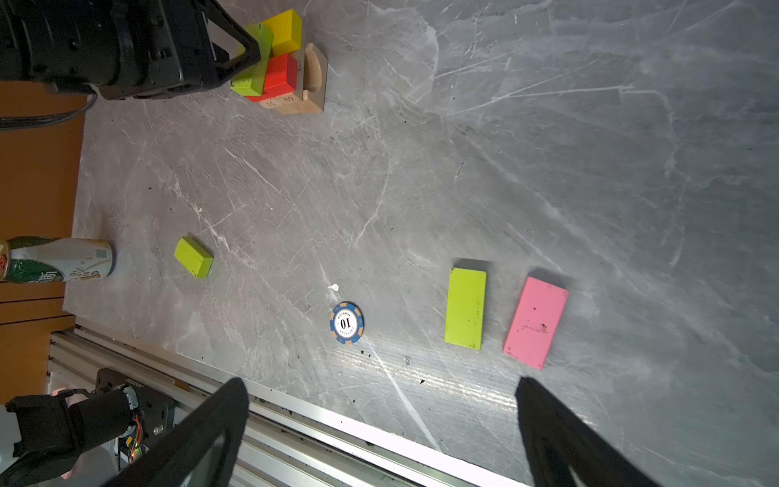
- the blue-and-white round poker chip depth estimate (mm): 285
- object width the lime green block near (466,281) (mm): 29
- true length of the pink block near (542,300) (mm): 59
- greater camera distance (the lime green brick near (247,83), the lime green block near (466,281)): lime green brick
